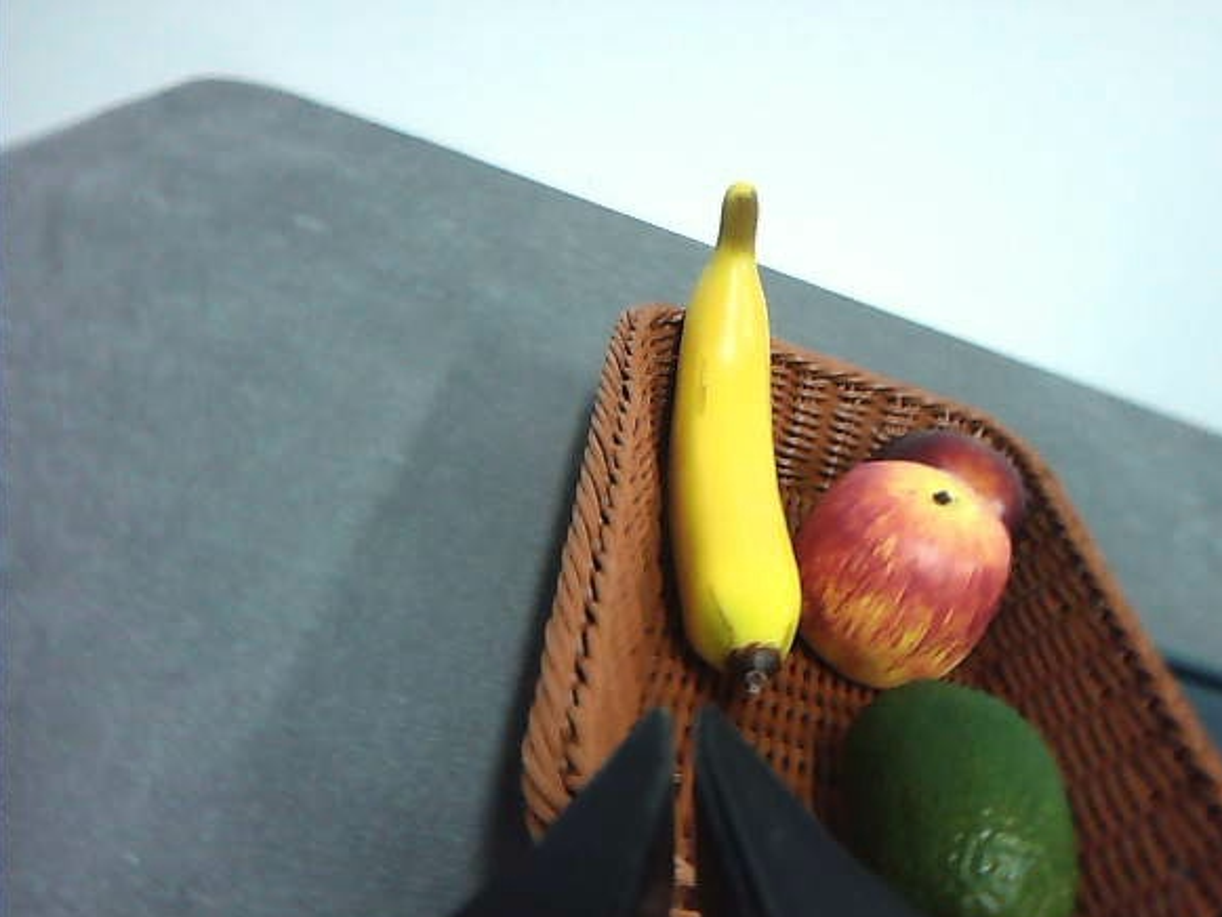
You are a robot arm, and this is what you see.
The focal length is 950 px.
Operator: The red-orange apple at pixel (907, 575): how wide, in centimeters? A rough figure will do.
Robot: approximately 8 centimeters
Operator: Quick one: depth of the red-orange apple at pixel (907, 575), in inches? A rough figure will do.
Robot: approximately 12 inches
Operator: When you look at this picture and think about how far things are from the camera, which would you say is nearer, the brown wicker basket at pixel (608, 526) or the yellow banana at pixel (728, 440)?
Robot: the brown wicker basket
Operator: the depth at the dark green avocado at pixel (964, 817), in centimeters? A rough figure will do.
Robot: approximately 23 centimeters
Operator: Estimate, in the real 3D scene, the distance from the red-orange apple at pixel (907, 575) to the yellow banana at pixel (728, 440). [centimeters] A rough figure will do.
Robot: approximately 8 centimeters
